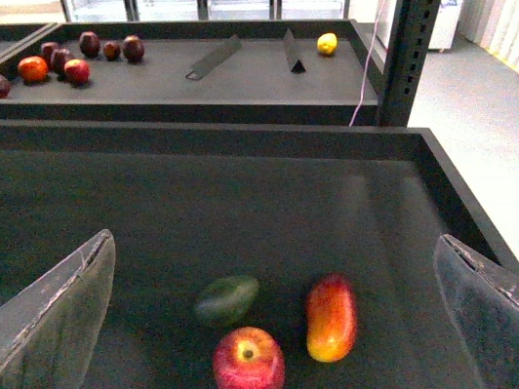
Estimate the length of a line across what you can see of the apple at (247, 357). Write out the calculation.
Actual size: about 7.9 cm
Edge pixels: (213, 357), (283, 357)
Size in the image = 283 - 213 = 70 px
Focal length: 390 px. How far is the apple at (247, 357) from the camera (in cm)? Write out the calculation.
Depth = focal length * actual size / size in the image = 390 * 7.9 / 70 = 44.0 cm
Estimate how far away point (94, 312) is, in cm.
8.8
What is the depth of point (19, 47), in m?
1.352
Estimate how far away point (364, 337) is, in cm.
48.8
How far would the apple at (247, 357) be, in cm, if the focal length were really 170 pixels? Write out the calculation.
Depth = focal length * actual size / size in the image = 170 * 7.9 / 70 = 19.2 cm
